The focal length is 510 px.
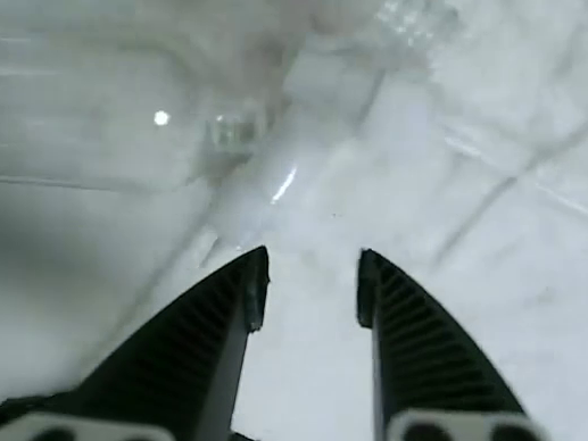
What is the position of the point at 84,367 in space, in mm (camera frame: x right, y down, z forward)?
(-79, 55, 197)

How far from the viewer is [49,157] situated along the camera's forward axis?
163mm

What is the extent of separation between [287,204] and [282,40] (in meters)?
0.050

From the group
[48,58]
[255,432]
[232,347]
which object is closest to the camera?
[232,347]

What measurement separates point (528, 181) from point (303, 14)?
86 millimetres

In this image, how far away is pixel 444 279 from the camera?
0.578 ft

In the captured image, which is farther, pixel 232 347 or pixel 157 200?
pixel 157 200

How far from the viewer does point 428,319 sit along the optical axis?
0.105 metres

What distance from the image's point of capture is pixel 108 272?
0.181 m

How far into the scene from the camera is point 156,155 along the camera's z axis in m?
0.161

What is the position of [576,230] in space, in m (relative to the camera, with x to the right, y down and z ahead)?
(0.092, 0.003, 0.166)

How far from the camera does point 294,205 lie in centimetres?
16.6

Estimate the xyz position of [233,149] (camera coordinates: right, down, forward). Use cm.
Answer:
(-1.9, -2.2, 16.1)

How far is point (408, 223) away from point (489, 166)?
3.1 cm

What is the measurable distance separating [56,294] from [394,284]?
12.7cm

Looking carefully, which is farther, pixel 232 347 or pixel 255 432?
pixel 255 432

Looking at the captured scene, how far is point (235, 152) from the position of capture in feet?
0.530

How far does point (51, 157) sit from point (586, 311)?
0.614 feet

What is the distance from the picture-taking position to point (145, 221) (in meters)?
0.171

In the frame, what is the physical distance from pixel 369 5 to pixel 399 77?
0.022m

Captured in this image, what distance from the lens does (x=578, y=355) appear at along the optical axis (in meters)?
0.188

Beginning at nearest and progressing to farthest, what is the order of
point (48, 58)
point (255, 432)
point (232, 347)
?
point (232, 347) < point (48, 58) < point (255, 432)
